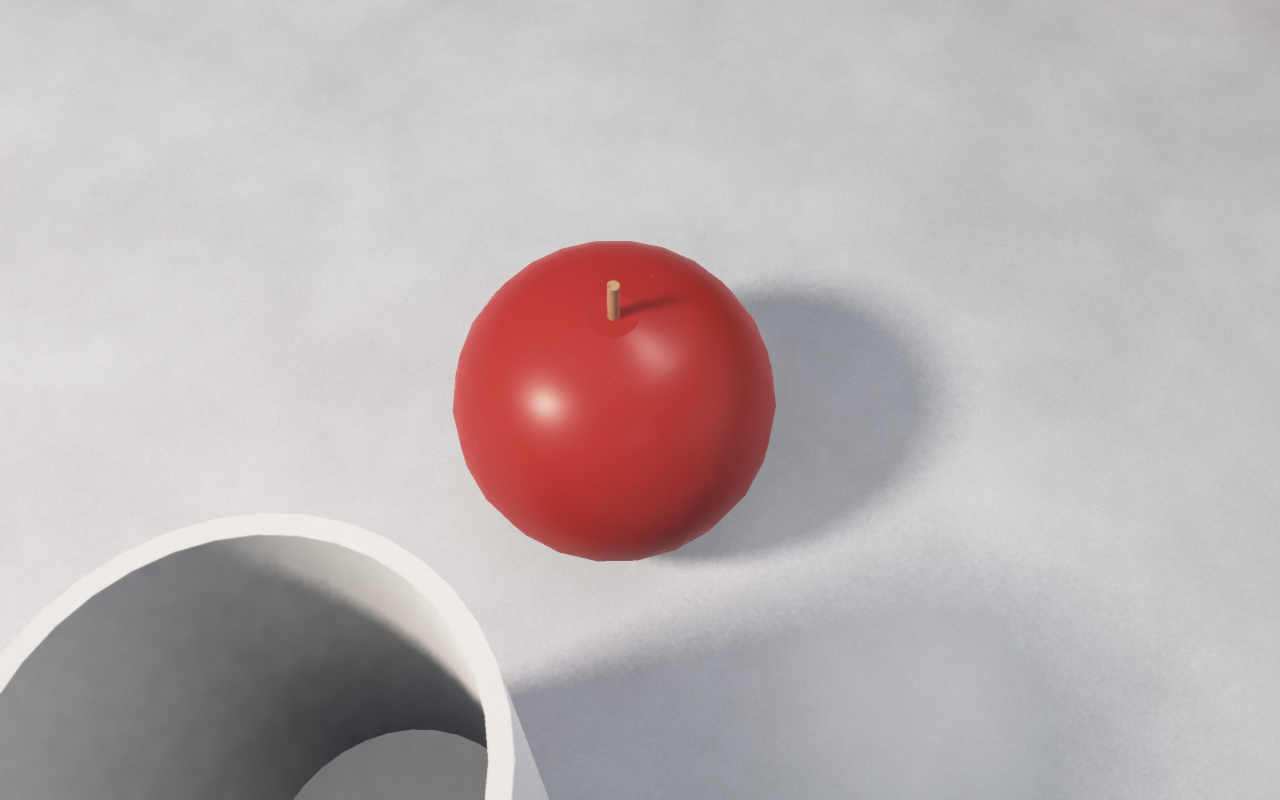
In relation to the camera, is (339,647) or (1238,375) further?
(1238,375)

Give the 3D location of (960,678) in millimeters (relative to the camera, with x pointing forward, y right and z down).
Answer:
(237, 75, 65)

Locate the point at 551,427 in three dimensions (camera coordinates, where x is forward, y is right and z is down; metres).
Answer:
(0.201, -0.018, 0.005)

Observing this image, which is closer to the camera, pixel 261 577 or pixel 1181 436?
pixel 261 577

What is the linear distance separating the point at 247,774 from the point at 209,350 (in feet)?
0.428

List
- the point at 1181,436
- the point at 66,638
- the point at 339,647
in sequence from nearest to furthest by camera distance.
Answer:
the point at 66,638
the point at 339,647
the point at 1181,436

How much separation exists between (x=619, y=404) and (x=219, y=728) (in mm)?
91

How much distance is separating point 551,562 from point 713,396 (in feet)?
0.233

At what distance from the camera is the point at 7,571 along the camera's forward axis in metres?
0.247

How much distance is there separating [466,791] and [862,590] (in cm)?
10.3

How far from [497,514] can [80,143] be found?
188 millimetres

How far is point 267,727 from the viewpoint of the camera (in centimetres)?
18.8

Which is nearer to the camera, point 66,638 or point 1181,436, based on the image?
point 66,638

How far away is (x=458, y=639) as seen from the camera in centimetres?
12.4

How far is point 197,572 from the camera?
5.33 inches

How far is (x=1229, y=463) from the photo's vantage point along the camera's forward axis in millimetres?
267

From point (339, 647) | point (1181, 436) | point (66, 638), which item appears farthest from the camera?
point (1181, 436)

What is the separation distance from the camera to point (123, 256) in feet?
0.972

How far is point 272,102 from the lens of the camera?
32.9 cm

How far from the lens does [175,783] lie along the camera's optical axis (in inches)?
6.57

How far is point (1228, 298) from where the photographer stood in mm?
294

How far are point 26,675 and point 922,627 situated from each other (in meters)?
0.187

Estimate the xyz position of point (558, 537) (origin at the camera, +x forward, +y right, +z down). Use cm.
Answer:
(21.6, -1.7, 2.9)
